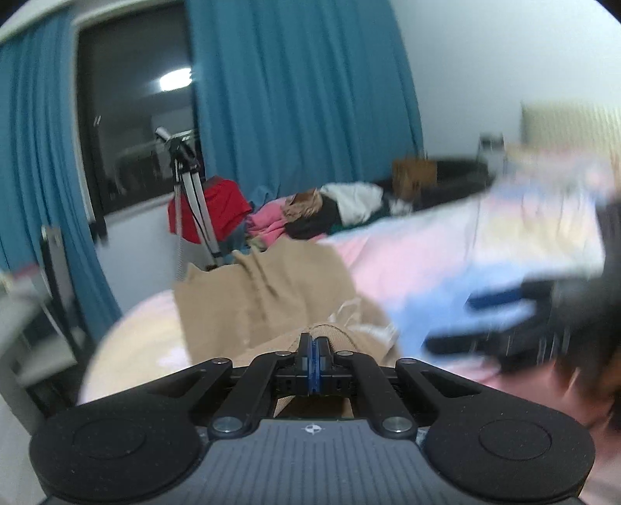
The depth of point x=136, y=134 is 4.5 feet.
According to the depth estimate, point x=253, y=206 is 5.1 feet from the camera.
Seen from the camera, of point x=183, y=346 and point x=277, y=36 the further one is point x=277, y=36.
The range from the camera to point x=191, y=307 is 1.7 feet.
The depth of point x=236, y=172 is 4.9 feet.
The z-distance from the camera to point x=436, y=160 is 5.9 feet.
